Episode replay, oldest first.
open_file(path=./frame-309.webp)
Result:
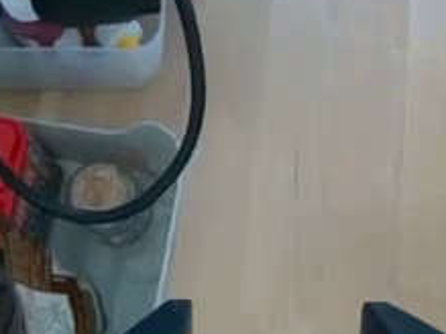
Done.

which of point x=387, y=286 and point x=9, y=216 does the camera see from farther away Point x=387, y=286.
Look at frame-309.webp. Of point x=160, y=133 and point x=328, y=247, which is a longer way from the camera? Point x=328, y=247.
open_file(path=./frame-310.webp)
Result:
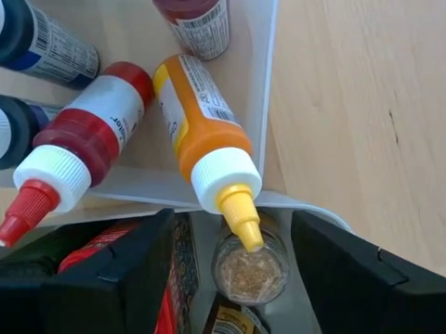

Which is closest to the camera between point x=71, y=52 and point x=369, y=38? Point x=71, y=52.
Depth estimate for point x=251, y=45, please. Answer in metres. 0.19 m.
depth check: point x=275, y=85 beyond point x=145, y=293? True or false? True.
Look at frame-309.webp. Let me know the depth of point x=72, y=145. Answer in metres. 0.38 m.
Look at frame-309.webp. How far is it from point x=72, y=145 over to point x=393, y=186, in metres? 0.20 m.
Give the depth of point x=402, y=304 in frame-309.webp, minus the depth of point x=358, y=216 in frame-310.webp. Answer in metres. 0.19 m.
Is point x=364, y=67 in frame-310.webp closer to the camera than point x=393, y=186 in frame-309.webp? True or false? True.
